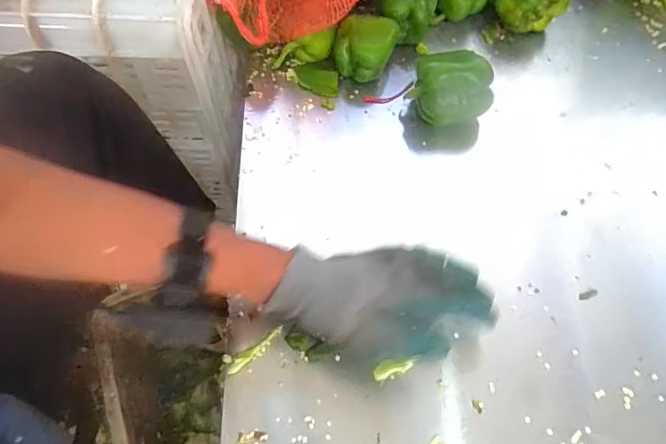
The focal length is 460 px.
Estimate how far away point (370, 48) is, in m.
0.555
